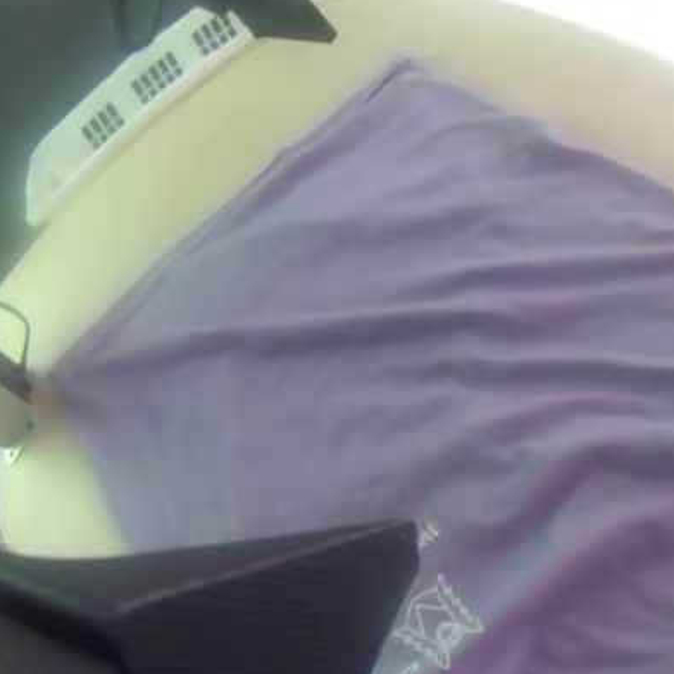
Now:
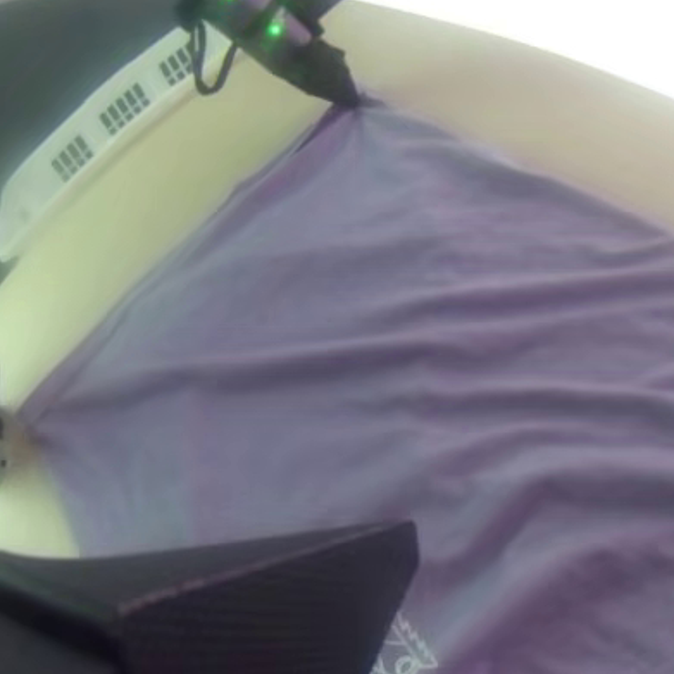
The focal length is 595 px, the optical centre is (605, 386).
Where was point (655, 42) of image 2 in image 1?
out of view
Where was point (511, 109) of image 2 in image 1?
[557, 85]
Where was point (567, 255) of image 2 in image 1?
[616, 230]
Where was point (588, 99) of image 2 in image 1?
[634, 77]
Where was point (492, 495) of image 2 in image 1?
[539, 463]
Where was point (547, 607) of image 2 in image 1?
[591, 575]
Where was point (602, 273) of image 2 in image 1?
[650, 248]
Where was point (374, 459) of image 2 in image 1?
[421, 425]
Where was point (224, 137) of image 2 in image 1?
[264, 105]
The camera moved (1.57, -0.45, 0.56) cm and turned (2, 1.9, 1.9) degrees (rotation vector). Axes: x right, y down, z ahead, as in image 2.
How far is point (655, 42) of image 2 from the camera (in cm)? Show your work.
Match in image 1: out of view, so can't triangulate
Estimated depth ≈ 52.2 cm
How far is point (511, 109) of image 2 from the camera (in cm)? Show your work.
Match in image 1: (557, 85)
Lens distortion: too large to triangulate
Estimated depth ≈ 47.0 cm
